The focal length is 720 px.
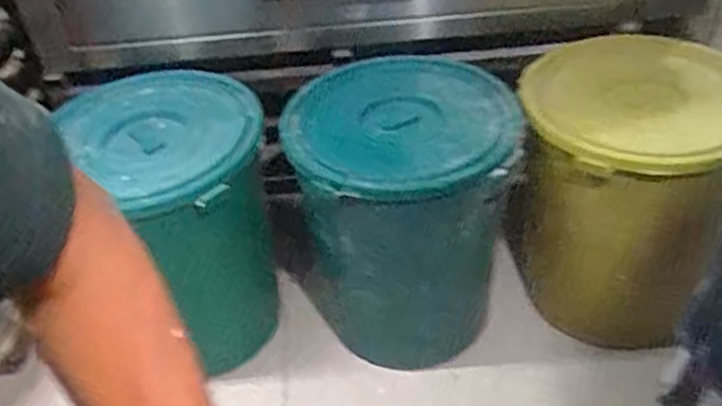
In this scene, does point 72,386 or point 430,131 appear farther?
point 430,131

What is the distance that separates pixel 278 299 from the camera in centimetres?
158.7

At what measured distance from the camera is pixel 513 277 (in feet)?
5.168

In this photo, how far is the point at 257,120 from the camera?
1.333 meters

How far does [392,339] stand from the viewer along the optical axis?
1.483 m

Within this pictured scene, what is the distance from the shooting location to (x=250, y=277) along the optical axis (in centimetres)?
160.4

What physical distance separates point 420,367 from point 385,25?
0.713 m

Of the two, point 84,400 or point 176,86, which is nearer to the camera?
point 84,400

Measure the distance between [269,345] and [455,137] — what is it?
64.2 centimetres

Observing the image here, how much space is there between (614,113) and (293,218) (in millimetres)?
685

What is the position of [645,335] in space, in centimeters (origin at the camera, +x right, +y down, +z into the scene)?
(58.2, 27.1, 146.5)

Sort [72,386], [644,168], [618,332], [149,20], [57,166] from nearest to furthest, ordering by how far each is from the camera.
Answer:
[57,166], [72,386], [644,168], [149,20], [618,332]

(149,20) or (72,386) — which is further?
(149,20)

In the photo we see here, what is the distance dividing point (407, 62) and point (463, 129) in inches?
9.57

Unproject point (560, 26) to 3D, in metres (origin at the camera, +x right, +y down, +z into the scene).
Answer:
(0.470, -0.417, 1.687)

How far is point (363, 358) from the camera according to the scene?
152.7 centimetres

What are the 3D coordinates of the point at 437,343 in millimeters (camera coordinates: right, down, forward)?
(155, 286, 1456)

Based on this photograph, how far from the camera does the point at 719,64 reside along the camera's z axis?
1192 millimetres

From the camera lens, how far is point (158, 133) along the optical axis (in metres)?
1.369

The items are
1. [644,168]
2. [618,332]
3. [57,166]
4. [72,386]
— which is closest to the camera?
[57,166]

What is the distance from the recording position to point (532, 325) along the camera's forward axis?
1563 millimetres

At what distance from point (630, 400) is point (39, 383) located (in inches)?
45.96

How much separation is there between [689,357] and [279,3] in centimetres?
104.1
